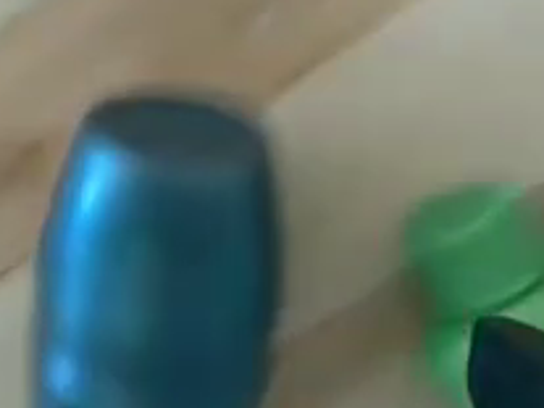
What's the camera's distance to the grey oval stick at 148,346?
Answer: About 13.9 centimeters.
Say whether point 476,238 sits closer to the lens than point 77,259 does.
Answer: Nope.
From the camera, how far is point 19,301?
Answer: About 18.0 centimeters.
Estimate the distance between the camera and point 224,69.
Answer: About 16.8 centimeters.
Give the depth of point 53,22 relative to the camera.
Answer: About 16.4 centimeters.
Compute the depth of point 490,193 in camera coordinates.
Answer: About 17.0 centimeters.
How far is point 503,148 from where the picture was taken?
Answer: About 17.5 centimeters.
need distance the grey oval stick at 148,346 to point 77,259
Answer: About 1.8 centimeters.
